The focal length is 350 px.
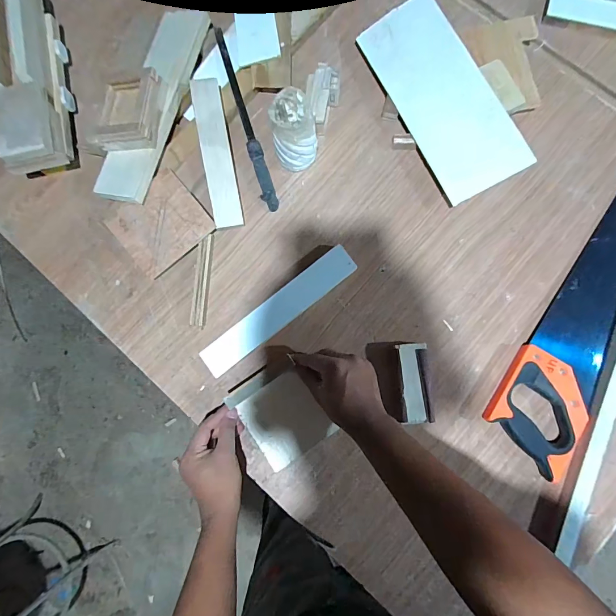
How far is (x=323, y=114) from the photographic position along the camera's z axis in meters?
0.523

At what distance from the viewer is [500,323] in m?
0.505

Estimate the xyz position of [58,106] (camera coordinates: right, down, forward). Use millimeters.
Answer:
(-383, -308, 540)

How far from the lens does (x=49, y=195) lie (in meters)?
0.562

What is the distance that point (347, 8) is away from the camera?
0.578 m

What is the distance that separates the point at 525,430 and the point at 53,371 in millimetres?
1461

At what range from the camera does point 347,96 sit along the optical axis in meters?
0.567

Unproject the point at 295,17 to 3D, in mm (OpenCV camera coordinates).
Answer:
(-19, -457, 556)

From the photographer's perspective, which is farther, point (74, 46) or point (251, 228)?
point (74, 46)

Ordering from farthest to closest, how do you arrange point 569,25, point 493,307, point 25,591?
point 25,591, point 569,25, point 493,307

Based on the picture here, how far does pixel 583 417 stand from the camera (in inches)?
18.36

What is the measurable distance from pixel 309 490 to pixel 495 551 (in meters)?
0.253

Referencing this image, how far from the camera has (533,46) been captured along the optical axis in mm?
565

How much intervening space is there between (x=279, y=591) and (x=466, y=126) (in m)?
0.757

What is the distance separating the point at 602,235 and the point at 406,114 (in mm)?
339

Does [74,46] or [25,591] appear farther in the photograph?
[25,591]

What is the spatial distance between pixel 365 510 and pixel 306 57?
0.699 meters

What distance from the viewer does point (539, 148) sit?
1.781 ft

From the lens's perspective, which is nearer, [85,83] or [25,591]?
[85,83]

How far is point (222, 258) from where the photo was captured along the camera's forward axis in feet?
1.774

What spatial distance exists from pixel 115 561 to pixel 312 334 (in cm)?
127.6

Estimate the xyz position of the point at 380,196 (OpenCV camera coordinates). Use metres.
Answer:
(0.112, -0.171, 0.540)

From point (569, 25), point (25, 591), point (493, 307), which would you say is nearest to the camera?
point (493, 307)
